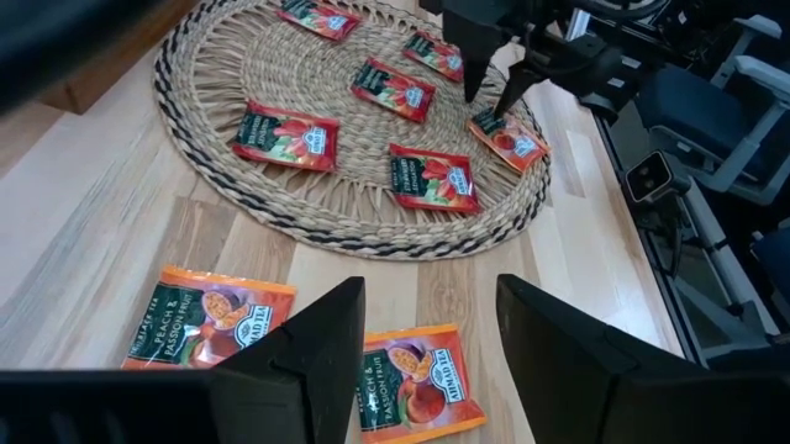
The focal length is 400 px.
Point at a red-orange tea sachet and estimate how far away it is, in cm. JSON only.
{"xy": [503, 133], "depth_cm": 40.4}
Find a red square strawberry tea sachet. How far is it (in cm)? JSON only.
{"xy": [286, 137], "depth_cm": 30.6}
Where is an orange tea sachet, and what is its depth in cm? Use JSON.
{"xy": [212, 312], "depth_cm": 22.7}
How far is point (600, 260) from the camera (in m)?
0.361
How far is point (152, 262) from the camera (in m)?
0.233
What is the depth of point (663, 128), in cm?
138.9
